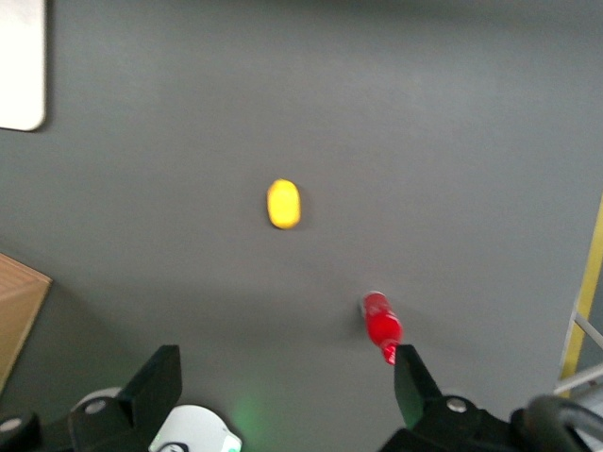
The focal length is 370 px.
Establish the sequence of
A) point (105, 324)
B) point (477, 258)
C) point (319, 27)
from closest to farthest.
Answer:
1. point (319, 27)
2. point (477, 258)
3. point (105, 324)

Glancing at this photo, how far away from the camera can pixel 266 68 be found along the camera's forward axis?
600 mm

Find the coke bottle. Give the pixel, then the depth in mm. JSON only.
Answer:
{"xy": [380, 326], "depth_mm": 524}

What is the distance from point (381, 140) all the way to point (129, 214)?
0.458 metres

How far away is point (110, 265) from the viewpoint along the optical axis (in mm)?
661

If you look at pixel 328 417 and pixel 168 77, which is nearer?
pixel 168 77

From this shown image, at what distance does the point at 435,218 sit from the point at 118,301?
1.943 feet

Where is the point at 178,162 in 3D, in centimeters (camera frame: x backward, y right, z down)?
(-62.9, -21.1, -10.9)

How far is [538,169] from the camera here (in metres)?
0.611

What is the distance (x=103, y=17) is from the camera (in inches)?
23.52

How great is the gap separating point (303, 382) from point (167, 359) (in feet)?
1.995

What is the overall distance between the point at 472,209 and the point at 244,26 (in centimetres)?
49.1

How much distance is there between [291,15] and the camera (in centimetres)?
58.7

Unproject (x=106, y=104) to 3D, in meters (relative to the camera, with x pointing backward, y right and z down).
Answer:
(-0.618, -0.332, -0.207)

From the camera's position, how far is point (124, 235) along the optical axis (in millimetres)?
651

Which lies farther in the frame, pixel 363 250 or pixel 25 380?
pixel 25 380

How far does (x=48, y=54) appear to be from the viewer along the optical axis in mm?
609

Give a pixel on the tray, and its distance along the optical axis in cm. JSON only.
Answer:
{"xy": [22, 64], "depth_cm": 61.1}

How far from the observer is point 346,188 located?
0.626 meters
